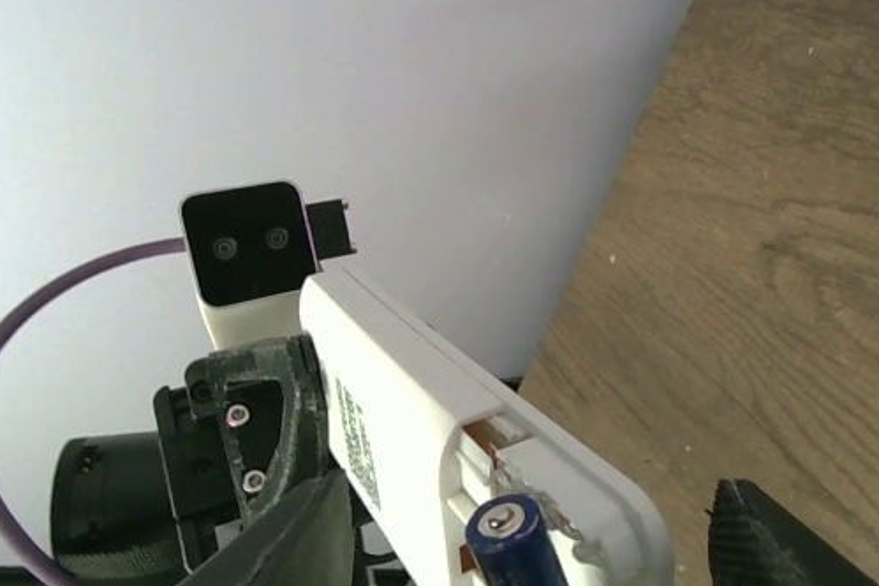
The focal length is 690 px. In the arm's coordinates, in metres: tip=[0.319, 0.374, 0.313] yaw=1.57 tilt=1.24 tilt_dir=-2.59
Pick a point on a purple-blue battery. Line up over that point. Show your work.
Purple-blue battery: pixel (506, 535)
Where the gripper would land: (547, 520)
Error right in the image ≈ 0.004 m
Error up in the image ≈ -0.004 m
Image right, in the arm's axes = (cos(yaw), sin(yaw)) = (cos(1.57), sin(1.57)) = (0.001, 1.000)
Image up, in the arm's axes = (-sin(yaw), cos(yaw)) = (-1.000, 0.001)
Move = error right × image right + error up × image up = 0.004 × (0.001, 1.000) + (-0.004) × (-1.000, 0.001) = (0.004, 0.004) m
New position = tip + move = (0.319, 0.374) + (0.004, 0.004) = (0.323, 0.378) m
Length of the move = √(0.004² + 0.004²) = 0.006 m
Lined up before moving (within 0.02 m)? 0.006 < 0.02, so yes
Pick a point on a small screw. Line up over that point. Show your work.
Small screw: pixel (235, 414)
Where the gripper would land: (547, 520)
Error right in the image ≈ -0.144 m
Error up in the image ≈ 0.047 m
Image right, in the arm's axes = (cos(yaw), sin(yaw)) = (cos(1.57), sin(1.57)) = (0.001, 1.000)
Image up, in the arm's axes = (-sin(yaw), cos(yaw)) = (-1.000, 0.001)
Move = error right × image right + error up × image up = -0.144 × (0.001, 1.000) + 0.047 × (-1.000, 0.001) = (-0.047, -0.144) m
New position = tip + move = (0.319, 0.374) + (-0.047, -0.144) = (0.272, 0.230) m
Length of the move = √((-0.047)² + (-0.144)²) = 0.151 m
Lined up before moving (within 0.02 m)? 0.151 ≥ 0.02, so no
